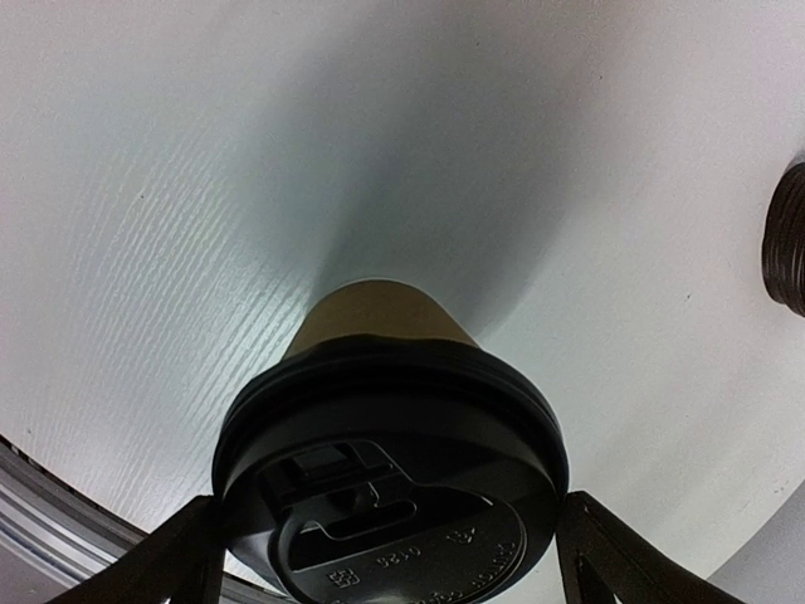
**How much do I need to move up or down, in my own frame, to center the gripper on the black dome lid at (391, 471)? In cm, please.**
2.7 centimetres up.

